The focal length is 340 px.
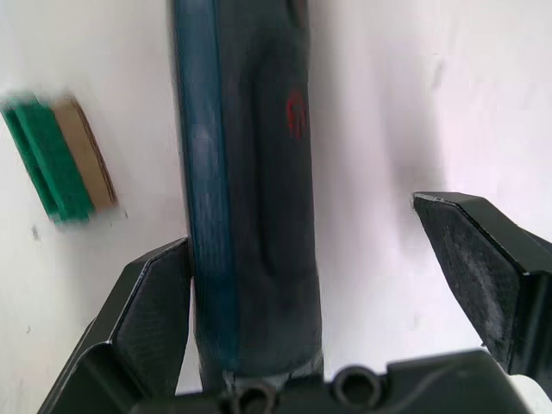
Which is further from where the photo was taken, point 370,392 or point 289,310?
point 289,310

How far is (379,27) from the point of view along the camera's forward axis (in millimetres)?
111

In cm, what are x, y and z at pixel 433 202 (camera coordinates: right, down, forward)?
(4.2, -0.1, 9.0)

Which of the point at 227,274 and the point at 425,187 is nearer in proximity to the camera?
the point at 227,274

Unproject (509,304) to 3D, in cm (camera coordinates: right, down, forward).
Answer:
(4.5, 2.0, 6.5)

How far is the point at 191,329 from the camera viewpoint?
0.113 m

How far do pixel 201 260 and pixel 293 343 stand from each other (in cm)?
3.4

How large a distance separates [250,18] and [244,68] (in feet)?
0.042

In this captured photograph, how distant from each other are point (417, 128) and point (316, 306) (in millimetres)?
68

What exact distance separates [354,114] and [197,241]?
0.225ft

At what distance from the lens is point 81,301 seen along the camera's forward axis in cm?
12.8

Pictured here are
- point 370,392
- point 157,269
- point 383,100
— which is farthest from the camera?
point 383,100

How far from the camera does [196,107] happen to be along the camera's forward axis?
0.080m

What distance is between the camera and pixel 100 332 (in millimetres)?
62

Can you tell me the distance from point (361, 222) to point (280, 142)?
0.153 ft

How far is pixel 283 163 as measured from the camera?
88mm

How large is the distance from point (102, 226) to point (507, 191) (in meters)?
0.144

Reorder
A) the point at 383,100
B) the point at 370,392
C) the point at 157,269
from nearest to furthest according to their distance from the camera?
the point at 370,392 < the point at 157,269 < the point at 383,100

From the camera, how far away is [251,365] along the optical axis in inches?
3.45

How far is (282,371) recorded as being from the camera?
9.2cm

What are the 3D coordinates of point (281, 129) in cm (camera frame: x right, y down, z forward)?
(0.1, -1.9, 8.8)

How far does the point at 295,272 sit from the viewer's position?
89mm

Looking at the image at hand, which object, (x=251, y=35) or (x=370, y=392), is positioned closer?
(x=370, y=392)
